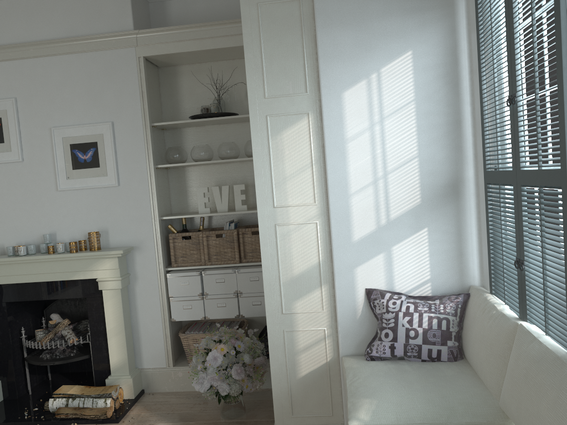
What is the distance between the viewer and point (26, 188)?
3908mm

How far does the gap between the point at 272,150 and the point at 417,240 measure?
0.93 meters

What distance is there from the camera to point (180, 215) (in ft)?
12.8

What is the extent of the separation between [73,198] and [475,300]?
3.03 metres

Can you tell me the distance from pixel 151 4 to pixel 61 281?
7.80 ft

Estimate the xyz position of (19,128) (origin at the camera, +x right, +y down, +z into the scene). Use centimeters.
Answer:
(-208, -67, 387)

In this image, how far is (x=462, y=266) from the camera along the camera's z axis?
264 cm

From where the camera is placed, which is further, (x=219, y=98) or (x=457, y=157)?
(x=219, y=98)

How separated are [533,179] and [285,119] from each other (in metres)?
1.33

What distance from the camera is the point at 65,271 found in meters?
3.74

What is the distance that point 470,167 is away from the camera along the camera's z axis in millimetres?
2600

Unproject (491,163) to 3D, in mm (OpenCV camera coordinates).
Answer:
(984, -232, 2325)

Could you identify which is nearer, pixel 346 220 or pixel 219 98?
pixel 346 220

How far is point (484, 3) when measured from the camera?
2254 mm

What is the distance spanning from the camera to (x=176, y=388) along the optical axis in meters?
3.90

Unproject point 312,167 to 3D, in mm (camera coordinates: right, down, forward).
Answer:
(161, -249, 2714)

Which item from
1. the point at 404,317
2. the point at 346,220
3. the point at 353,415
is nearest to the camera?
the point at 353,415

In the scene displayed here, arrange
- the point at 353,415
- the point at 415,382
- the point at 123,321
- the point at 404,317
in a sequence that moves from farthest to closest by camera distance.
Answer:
the point at 123,321
the point at 404,317
the point at 415,382
the point at 353,415

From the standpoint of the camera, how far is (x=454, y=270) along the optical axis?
265cm

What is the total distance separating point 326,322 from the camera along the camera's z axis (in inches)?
109

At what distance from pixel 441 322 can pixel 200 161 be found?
2231 mm

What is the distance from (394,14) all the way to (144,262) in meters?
2.55

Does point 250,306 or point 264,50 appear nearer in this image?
point 264,50
